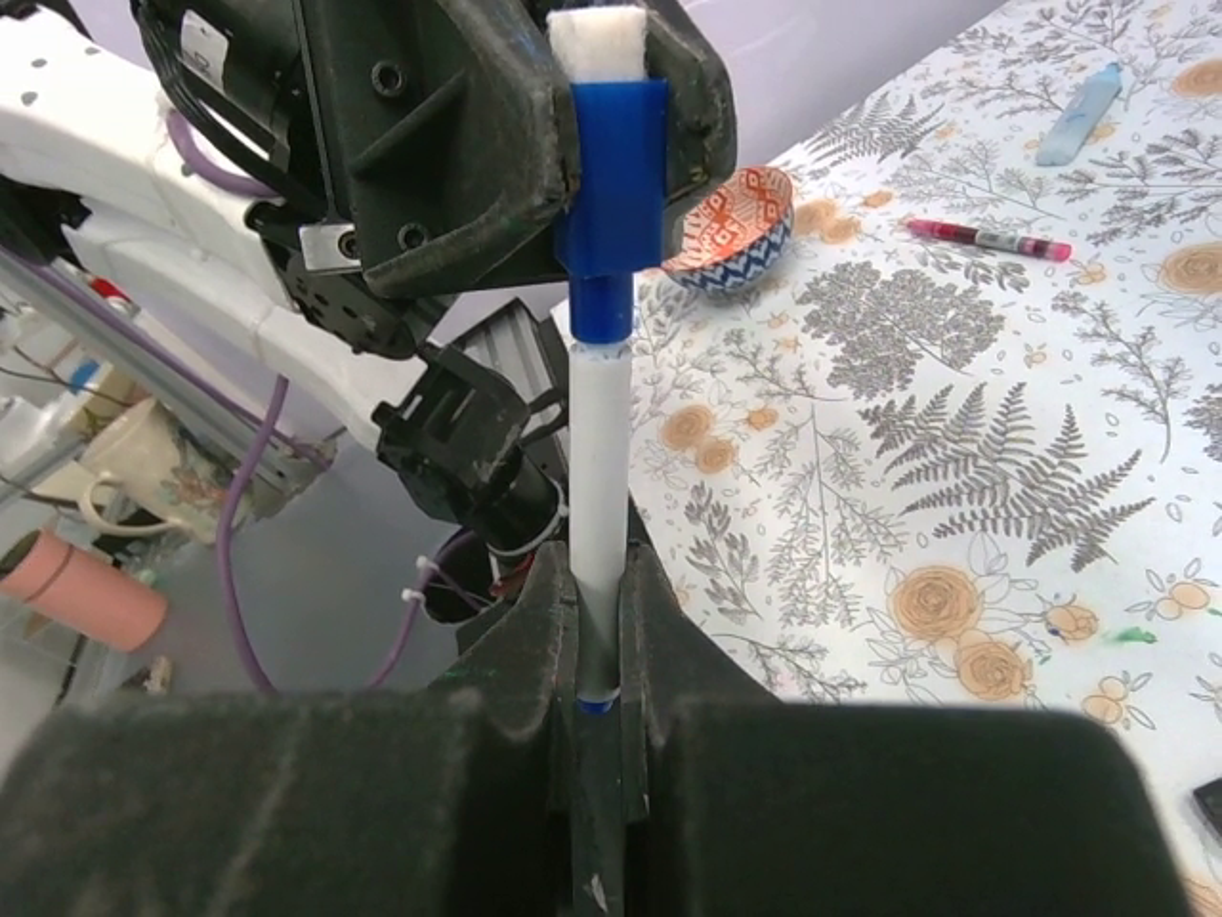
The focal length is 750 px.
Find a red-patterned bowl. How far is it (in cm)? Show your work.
Position in the image: (760, 199)
Opposite edges: (684, 286), (790, 180)
Size in pixels = √((790 − 684)² + (286 − 180)²) = 150 px
Real size ≈ 11.2 cm
Depth = focal length × real size / size in pixels = 750 × 11.2 / 150 = 56.0 cm
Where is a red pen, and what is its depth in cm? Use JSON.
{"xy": [1016, 243], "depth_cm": 46.2}
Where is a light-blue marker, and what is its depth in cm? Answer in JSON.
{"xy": [1083, 113], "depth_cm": 49.4}
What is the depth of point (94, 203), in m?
0.380
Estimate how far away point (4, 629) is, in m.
1.475
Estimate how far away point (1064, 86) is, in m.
0.546
